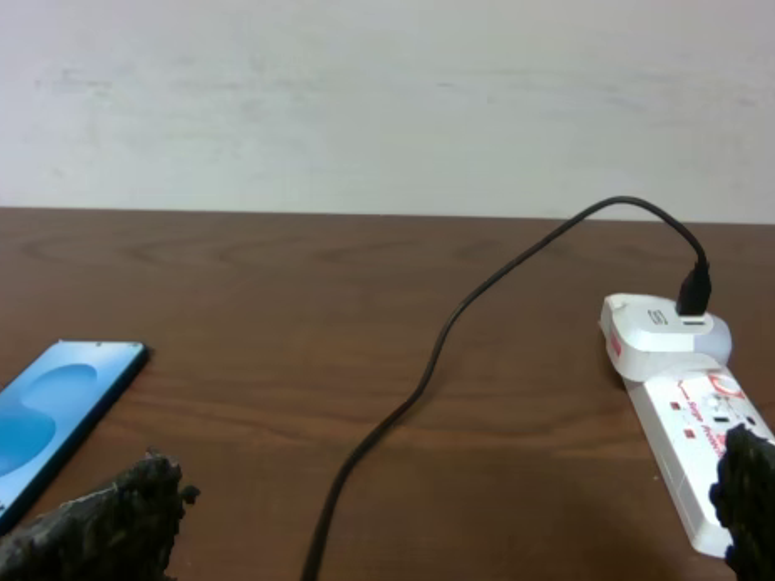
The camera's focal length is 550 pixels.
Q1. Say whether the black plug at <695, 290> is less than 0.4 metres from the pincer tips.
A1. yep

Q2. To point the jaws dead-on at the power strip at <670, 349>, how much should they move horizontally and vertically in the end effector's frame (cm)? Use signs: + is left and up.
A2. (-14.3, -9.0)

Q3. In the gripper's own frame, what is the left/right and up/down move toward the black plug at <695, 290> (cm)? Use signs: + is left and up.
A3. (-16.1, -6.0)

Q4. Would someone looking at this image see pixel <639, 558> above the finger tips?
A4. nope

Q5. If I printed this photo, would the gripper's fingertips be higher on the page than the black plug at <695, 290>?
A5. nope

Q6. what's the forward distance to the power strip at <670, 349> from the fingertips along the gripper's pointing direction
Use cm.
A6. 21.0

